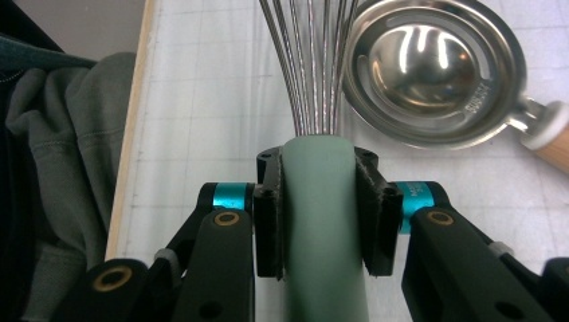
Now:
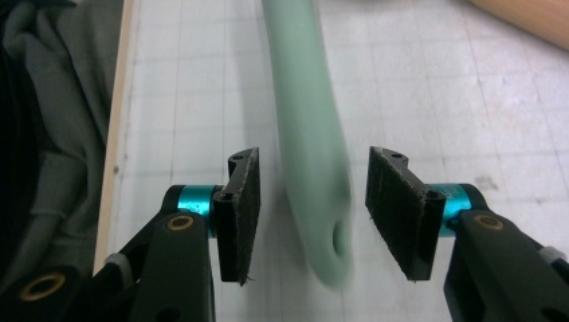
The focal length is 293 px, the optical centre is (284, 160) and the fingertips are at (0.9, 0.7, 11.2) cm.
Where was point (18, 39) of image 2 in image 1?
[21, 118]
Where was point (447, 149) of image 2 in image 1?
out of view
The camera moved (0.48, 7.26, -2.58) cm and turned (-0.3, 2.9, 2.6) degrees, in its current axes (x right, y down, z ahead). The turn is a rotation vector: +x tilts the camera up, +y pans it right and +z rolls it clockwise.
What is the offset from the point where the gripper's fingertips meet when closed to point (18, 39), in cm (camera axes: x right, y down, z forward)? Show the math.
Same point in image 1: (21, 118)
Lens distortion: small
Without the rotation = (21, 118) rotated by (0.3, -2.9, -2.6) degrees = (-9, 127)
Shift in y = 127 − 39 = 88 px
Pixels from centre = 127 − 160 = -33 px
Depth = (focal length × move down − pixels from centre × move ahead) / shift = (293 × 7.26 − (-33) × (-2.58)) / 88 = (2127.18 − 85.14) / 88 = 2042.04 / 88 = 23.2 cm
Right of the camera ≈ -21.3 cm
Down from the camera ≈ -9.6 cm
Offset = (right, down, depth) − fingertips = (-21.3, -9.6, 23.2) − (0.9, 0.7, 11.2) = (-22.2, -10.3, 12.0) cm
Between the fingers? no
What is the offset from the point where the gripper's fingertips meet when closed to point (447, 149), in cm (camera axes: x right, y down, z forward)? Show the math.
Same point in image 1: out of view, so can't triangulate
Depth ≈ 12.6 cm
Right of the camera = (x − centre x) × depth / focal length = (447 − 284) × 12.6 / 293 = 7.0 cm
Down from the camera = (y − centre y) × depth / focal length = (149 − 160) × 12.6 / 293 = -0.5 cm
Offset = (right, down, depth) − fingertips = (7.0, -0.5, 12.6) − (0.9, 0.7, 11.2) = (6.1, -1.2, 1.4) cm
Between the fingers? no
